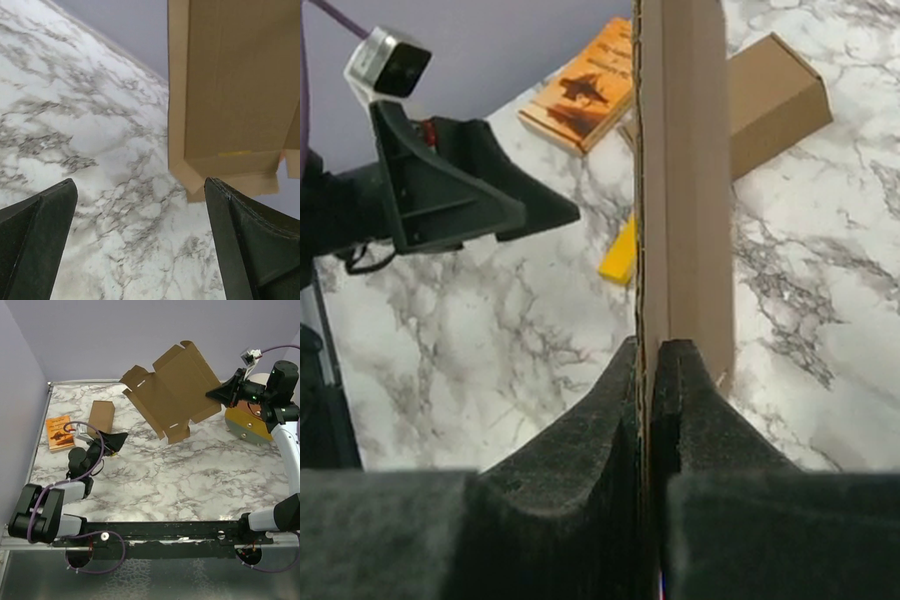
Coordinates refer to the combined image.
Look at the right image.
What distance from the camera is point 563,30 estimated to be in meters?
0.87

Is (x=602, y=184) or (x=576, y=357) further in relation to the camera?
(x=602, y=184)

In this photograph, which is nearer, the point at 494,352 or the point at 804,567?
the point at 804,567

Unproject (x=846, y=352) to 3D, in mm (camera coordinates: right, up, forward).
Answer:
(189, -41, 514)

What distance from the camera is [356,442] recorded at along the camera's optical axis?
690mm

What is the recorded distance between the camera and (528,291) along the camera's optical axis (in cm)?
68.8

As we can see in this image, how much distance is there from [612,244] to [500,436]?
0.20m

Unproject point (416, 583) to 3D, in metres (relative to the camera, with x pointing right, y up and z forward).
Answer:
(-0.008, -0.013, 0.033)

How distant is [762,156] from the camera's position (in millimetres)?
636

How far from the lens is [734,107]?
0.62 meters

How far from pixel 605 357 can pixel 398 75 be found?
27.7 cm

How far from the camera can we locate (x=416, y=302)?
748mm

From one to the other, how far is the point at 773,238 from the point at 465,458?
32.9 centimetres

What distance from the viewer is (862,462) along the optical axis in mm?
469

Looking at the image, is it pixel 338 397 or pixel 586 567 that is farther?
pixel 338 397

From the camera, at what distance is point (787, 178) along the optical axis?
0.62 meters

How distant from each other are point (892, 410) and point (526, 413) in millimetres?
306

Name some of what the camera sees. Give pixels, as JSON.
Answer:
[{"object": "sheet", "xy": [685, 107]}]
